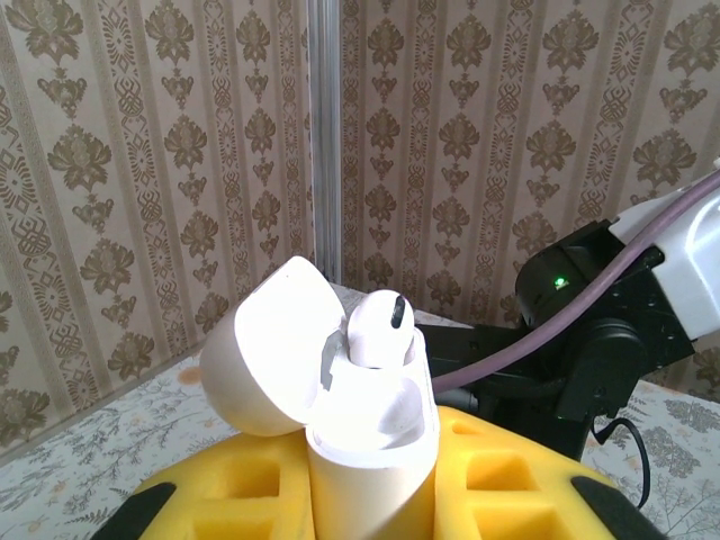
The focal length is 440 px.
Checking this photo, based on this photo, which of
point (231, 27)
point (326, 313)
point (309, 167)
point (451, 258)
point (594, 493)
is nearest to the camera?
point (594, 493)

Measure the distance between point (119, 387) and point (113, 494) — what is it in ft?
0.66

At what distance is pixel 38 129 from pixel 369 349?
1.734 feet

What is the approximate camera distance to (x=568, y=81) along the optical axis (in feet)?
1.94

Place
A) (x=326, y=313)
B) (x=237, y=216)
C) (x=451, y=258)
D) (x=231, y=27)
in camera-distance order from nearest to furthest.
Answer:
(x=326, y=313)
(x=231, y=27)
(x=237, y=216)
(x=451, y=258)

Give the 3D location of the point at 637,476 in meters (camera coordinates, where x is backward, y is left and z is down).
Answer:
(-0.464, -0.293, 0.220)

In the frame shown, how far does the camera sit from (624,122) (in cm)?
57.2

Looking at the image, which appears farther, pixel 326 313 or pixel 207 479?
pixel 326 313

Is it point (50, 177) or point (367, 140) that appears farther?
point (367, 140)

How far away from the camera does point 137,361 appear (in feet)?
2.04

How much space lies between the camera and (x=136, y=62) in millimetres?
523

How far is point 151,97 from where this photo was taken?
0.55m

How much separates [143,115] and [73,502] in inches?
17.28

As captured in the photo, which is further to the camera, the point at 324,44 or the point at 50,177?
the point at 324,44

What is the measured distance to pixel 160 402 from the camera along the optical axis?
557 millimetres

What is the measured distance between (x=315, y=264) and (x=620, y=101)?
604 mm

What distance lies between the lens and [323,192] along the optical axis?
0.86 metres

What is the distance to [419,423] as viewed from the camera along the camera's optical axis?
0.07m

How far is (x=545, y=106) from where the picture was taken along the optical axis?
2.023ft

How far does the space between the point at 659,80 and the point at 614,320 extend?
48.5cm

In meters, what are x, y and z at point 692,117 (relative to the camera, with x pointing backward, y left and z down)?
(-0.533, -0.404, -0.188)

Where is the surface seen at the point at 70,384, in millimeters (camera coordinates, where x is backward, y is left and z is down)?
(-546, 369, 143)

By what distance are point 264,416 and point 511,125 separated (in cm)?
67.7
